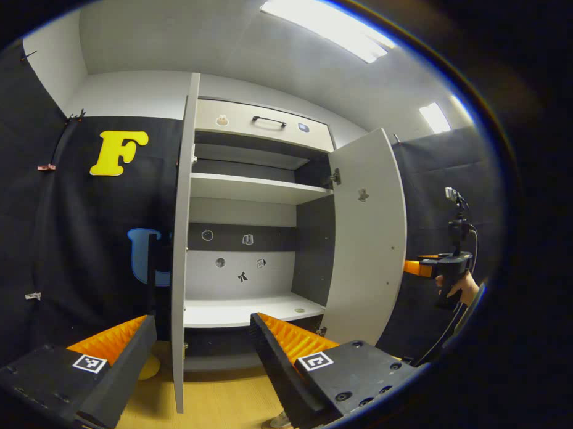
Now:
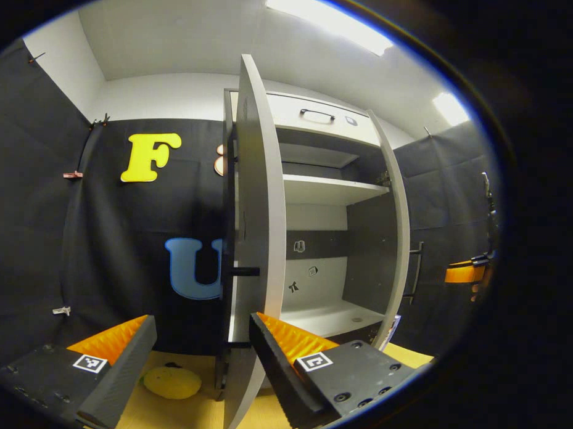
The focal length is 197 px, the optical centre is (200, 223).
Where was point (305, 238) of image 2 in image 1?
[254, 233]
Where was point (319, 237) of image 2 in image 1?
[268, 232]
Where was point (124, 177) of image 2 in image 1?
[93, 170]
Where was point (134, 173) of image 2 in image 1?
[102, 167]
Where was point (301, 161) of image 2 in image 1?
[257, 163]
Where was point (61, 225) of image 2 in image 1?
[34, 215]
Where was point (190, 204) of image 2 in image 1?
[150, 198]
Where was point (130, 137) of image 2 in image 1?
[102, 133]
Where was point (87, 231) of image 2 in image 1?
[57, 220]
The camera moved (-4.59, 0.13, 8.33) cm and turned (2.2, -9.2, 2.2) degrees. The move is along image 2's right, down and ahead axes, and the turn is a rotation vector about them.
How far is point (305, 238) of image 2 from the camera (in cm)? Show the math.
In image 1: (254, 233)
Lens distortion: too large to triangulate
Depth by eye: about 66.0 cm
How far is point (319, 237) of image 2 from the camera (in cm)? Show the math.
In image 1: (268, 232)
Lens distortion: too large to triangulate
Depth by eye: about 65.4 cm
